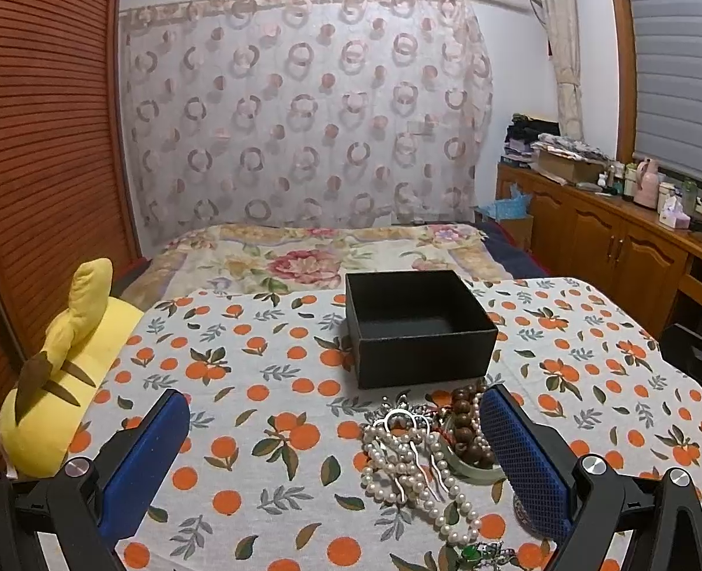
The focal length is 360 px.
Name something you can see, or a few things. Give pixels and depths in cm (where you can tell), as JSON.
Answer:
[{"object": "orange-print cloth", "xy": [242, 406], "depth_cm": 29.4}, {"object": "pearl necklace", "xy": [420, 476]}, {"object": "open black box", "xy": [420, 333]}, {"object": "yellow plush toy", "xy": [61, 389], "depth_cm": 38.6}, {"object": "green-stone chain", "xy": [481, 558]}, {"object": "floral bedspread", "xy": [324, 257], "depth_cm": 130.7}]

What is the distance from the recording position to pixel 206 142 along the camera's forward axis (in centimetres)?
190.8

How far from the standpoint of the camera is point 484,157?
2.201 meters

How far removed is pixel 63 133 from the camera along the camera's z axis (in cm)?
69.2

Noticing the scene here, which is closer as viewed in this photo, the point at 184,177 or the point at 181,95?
the point at 181,95

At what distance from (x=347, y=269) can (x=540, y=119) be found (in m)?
1.710

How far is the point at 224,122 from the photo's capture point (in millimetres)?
1879

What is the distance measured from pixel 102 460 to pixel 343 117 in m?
2.187

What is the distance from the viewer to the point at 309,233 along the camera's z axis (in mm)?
1506

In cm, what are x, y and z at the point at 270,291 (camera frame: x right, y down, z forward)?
(-24.1, 1.7, 106.1)

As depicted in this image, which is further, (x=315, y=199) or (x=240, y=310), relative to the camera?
(x=315, y=199)

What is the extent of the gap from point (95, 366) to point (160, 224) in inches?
73.43

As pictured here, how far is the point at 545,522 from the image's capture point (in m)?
0.059

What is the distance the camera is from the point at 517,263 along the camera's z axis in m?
1.253

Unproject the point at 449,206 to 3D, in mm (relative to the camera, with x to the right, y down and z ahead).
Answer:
(655, -522, 2282)

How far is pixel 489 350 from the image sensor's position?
312 millimetres

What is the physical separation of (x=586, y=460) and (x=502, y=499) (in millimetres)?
194

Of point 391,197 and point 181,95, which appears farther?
point 391,197
